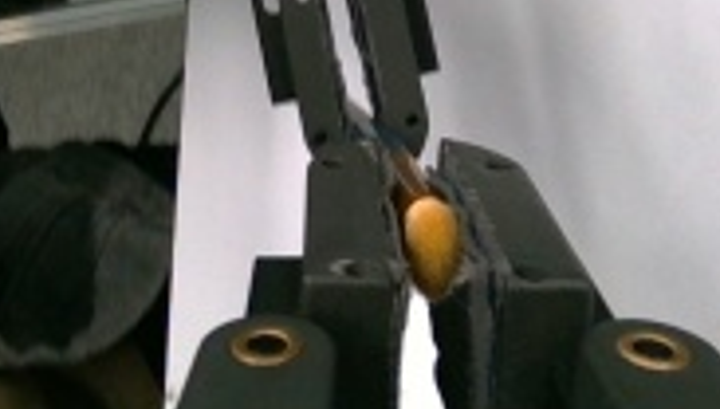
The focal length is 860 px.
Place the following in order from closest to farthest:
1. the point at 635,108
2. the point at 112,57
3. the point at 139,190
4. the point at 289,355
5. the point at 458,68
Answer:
1. the point at 289,355
2. the point at 635,108
3. the point at 458,68
4. the point at 139,190
5. the point at 112,57

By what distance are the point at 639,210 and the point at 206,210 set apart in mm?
130

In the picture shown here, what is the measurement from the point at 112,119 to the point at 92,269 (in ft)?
2.82

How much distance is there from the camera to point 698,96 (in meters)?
0.26

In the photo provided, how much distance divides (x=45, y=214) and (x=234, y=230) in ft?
0.43

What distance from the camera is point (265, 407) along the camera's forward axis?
0.07 metres

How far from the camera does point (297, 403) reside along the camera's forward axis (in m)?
0.07

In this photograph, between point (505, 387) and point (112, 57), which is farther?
point (112, 57)

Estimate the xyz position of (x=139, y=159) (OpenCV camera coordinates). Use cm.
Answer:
(-10.3, -2.1, 39.2)

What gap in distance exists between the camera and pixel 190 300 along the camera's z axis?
25.3 centimetres

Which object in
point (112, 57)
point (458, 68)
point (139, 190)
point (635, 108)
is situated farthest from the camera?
point (112, 57)

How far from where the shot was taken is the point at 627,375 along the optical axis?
7.0 cm

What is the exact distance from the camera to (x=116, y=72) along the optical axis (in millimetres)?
1206

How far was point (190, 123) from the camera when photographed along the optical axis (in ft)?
0.95

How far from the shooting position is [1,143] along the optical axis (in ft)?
1.66

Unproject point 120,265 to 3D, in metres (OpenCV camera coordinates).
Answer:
(-0.097, 0.024, 0.342)

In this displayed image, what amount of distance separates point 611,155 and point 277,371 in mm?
205

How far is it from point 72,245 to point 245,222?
11.8 cm

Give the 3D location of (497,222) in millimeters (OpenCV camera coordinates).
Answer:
(14, 2, 89)

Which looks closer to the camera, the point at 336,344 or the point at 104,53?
the point at 336,344

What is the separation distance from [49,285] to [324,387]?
30.1 cm

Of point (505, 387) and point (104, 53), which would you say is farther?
point (104, 53)

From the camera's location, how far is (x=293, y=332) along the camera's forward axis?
7.4 cm
